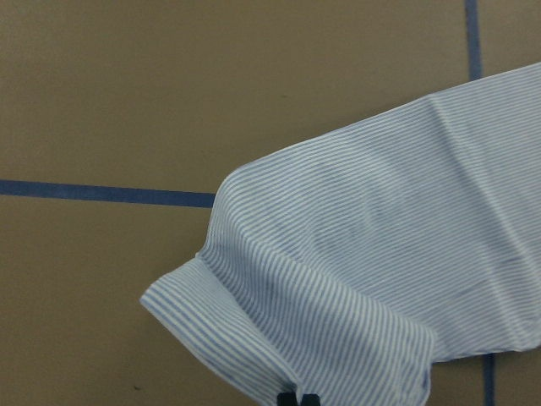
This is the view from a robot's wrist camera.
the depth at point <24, 326>? Reply in plain English.
The depth is 226 mm.
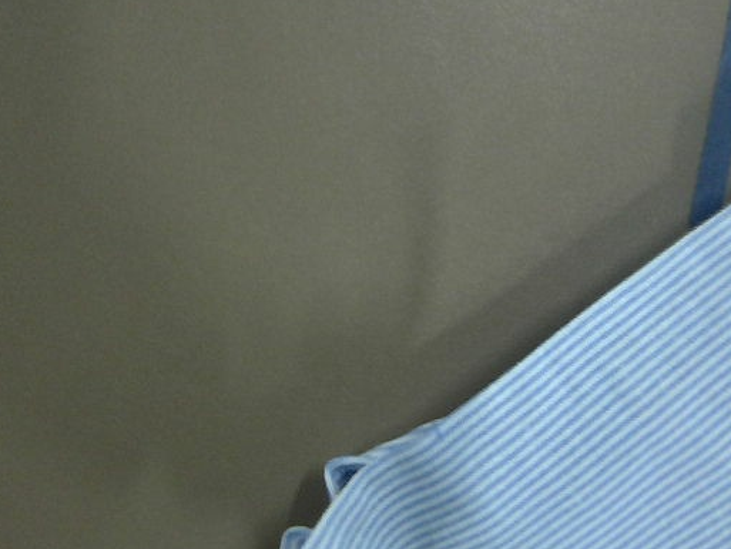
the depth at point <140, 216>? Reply in plain English.
The depth is 157 mm.
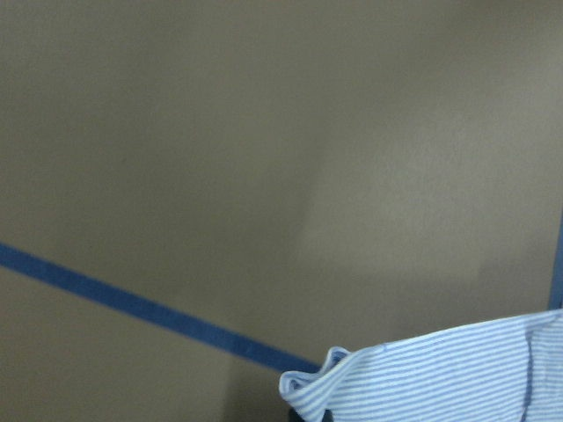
the depth at point <76, 142>? Reply in plain English.
The depth is 213 mm.
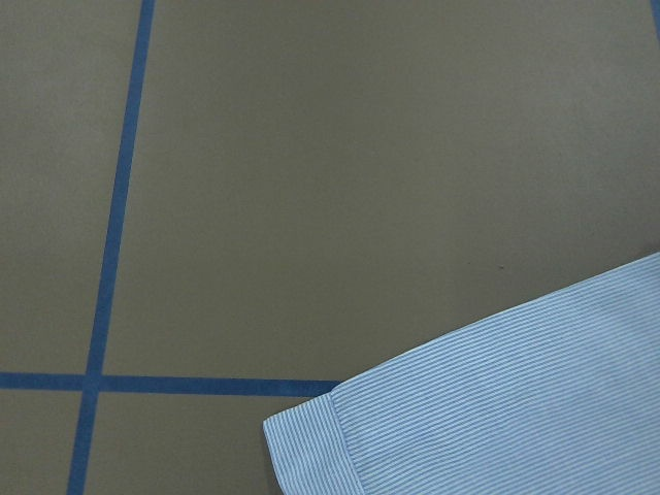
the depth at point <72, 244>? Reply in plain English.
The depth is 316 mm.
